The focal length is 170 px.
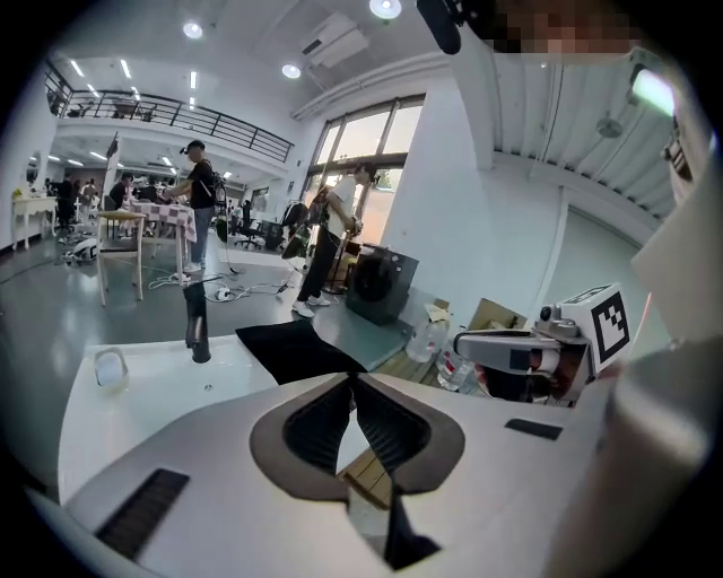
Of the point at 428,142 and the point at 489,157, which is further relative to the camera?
the point at 428,142

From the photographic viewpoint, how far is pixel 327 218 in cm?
155.0

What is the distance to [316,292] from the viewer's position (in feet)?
6.192

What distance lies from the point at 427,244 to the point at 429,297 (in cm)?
76.8

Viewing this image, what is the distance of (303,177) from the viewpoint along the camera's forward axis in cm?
460.3

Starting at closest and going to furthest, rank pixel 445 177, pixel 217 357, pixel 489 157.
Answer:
pixel 217 357
pixel 489 157
pixel 445 177

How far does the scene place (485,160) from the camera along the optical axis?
158.1cm

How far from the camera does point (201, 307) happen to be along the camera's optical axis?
273mm

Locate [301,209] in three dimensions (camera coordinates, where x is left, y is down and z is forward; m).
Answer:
(1.499, -2.087, 4.099)

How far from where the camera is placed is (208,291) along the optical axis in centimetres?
139.0

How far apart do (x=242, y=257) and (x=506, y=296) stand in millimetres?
4203

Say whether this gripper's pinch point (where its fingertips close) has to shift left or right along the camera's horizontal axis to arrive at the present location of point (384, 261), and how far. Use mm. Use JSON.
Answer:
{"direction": "right", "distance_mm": 283}

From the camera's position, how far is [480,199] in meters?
1.829

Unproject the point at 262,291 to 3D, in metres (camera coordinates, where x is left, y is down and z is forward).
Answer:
(1.122, 0.033, 1.848)

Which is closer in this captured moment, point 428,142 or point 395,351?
point 395,351

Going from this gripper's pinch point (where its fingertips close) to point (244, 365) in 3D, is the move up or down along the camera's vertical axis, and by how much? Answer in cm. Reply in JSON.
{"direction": "down", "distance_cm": 13.7}

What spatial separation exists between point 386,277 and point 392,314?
52.7 centimetres

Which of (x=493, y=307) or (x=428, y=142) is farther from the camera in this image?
(x=428, y=142)

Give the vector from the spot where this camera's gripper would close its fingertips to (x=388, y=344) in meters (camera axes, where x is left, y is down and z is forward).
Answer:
(-0.289, 0.510, 1.545)

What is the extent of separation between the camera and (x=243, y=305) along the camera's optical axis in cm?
144.3

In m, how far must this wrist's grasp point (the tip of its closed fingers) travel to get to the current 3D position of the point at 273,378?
0.377

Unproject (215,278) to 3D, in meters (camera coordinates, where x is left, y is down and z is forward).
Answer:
(1.719, -0.130, 1.695)

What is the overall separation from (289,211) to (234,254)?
1936mm

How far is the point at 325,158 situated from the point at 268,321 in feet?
16.589

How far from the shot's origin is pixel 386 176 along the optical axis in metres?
3.005

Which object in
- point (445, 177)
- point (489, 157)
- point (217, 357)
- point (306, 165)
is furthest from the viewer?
point (306, 165)

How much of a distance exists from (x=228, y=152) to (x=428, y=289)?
6.533 m
